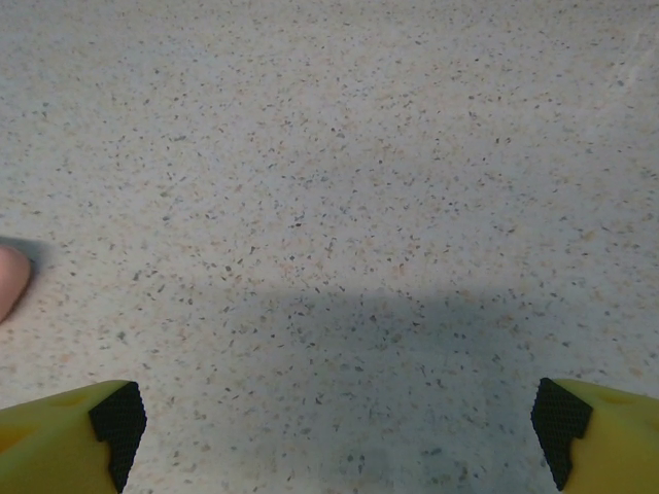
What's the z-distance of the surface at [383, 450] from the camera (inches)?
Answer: 6.4 inches
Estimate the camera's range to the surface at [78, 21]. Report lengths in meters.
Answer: 0.326 meters
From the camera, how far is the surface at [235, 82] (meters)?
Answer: 0.278 meters
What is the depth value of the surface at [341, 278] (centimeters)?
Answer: 20.1 centimeters
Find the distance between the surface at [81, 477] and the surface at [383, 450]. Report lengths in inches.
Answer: 4.7 inches
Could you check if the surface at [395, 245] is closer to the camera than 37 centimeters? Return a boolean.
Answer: true
